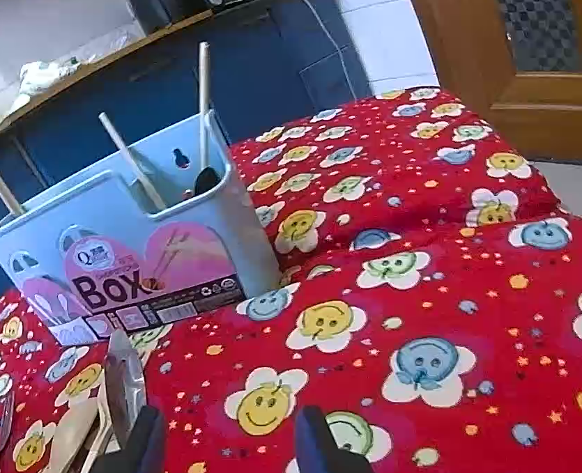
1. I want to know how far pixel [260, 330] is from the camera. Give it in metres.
0.23
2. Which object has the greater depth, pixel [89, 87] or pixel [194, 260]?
pixel [89, 87]
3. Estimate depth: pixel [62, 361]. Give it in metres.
0.28
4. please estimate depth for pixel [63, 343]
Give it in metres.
0.30
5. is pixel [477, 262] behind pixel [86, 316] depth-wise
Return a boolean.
false
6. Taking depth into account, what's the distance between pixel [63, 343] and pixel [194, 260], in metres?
0.15
